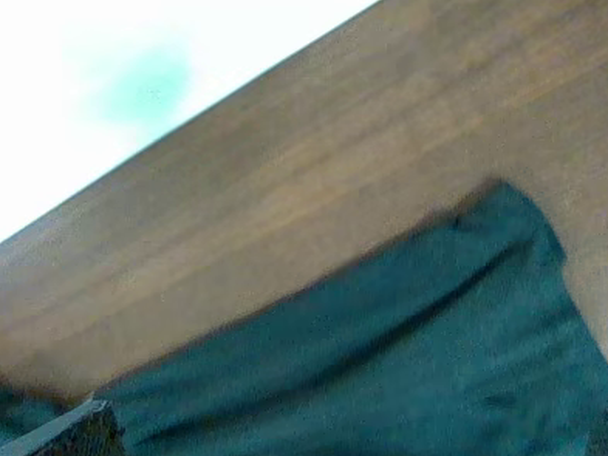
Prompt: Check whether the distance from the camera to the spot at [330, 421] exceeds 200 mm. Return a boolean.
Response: True

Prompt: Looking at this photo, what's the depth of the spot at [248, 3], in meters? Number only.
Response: 0.409

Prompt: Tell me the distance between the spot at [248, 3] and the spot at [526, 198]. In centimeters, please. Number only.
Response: 26.8

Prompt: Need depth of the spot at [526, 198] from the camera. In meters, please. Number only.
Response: 0.376

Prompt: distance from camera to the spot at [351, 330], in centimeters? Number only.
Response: 43.4

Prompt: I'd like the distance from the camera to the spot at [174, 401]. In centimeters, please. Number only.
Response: 51.2

